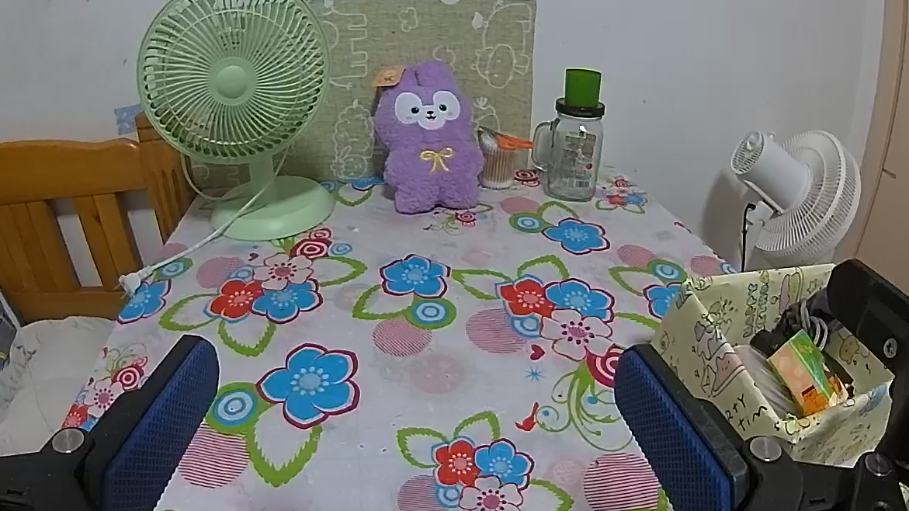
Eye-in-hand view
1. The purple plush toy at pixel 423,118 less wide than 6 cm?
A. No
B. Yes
A.
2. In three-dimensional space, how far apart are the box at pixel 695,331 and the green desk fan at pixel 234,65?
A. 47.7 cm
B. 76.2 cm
A.
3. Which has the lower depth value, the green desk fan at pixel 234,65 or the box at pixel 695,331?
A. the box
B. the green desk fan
A.
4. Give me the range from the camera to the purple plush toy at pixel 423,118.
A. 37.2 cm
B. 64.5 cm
B.
